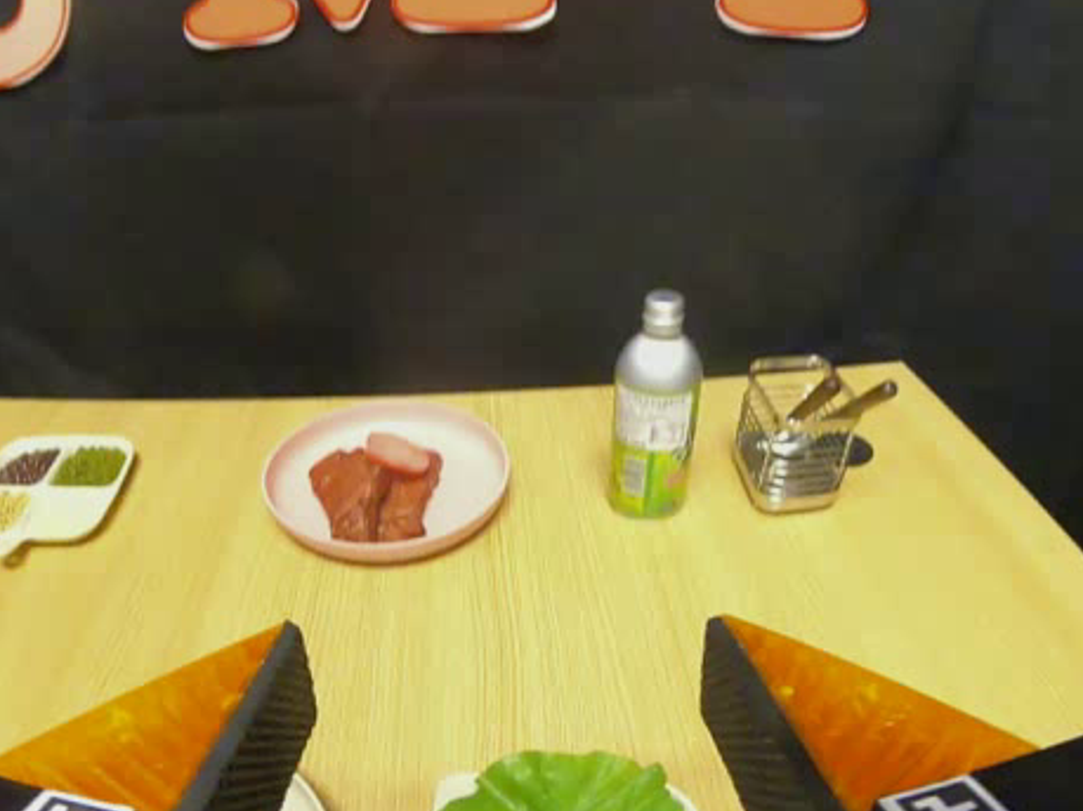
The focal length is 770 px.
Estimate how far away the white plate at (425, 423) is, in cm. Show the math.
Physical size: about 21.1 cm
Edges: (263, 482), (506, 482)
Size in the image = 506 - 263 = 243 px
Depth = focal length * physical size / size in the image = 770 * 21.1 / 243 = 66.9 cm
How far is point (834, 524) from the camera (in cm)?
56.4
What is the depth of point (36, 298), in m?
0.86
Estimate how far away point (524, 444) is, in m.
0.71
